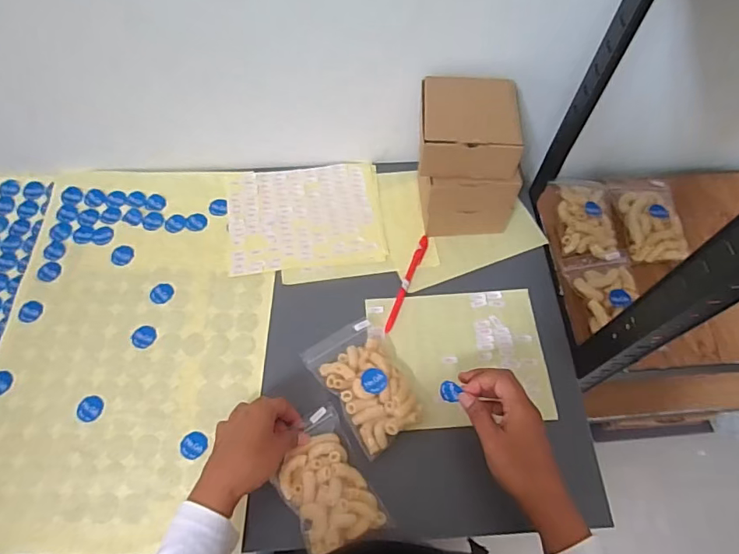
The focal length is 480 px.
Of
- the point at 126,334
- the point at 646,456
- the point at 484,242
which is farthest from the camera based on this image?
the point at 646,456

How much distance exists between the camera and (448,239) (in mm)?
642

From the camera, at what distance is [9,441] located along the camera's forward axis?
0.521m

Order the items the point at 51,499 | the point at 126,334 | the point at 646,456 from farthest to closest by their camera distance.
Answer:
the point at 646,456 > the point at 126,334 > the point at 51,499

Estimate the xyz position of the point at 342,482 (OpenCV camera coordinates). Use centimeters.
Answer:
(-2.8, 20.8, 48.9)

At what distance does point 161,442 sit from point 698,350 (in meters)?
0.638

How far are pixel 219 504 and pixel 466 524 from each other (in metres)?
0.296

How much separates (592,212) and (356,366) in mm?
385

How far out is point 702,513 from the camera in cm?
150.6

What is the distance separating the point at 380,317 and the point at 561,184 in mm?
340

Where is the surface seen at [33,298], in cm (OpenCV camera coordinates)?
(-41.7, 2.7, 60.0)

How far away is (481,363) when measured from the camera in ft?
1.858

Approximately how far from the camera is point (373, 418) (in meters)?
0.517

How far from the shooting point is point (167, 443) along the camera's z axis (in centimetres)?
52.4

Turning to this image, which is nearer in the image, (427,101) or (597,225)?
(427,101)

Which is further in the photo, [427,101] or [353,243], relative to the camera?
[353,243]

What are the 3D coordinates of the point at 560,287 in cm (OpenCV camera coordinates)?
(25.3, 1.4, 63.9)

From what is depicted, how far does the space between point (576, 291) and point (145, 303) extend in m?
0.543

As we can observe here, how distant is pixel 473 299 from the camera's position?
601 mm

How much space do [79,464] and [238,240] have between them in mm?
312

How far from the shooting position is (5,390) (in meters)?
0.550

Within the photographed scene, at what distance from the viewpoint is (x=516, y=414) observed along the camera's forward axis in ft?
1.461

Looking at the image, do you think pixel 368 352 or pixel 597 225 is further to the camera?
pixel 597 225
